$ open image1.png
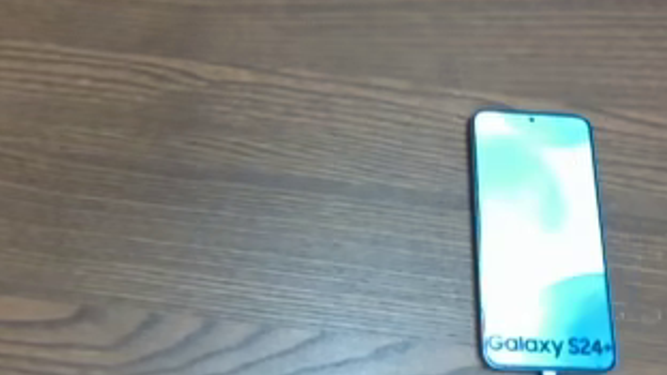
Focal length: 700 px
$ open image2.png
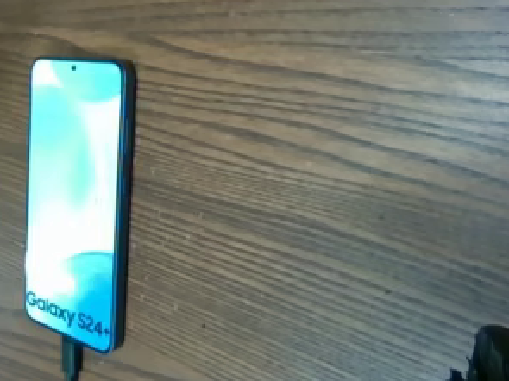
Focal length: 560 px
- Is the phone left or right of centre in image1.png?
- right
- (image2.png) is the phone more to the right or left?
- left
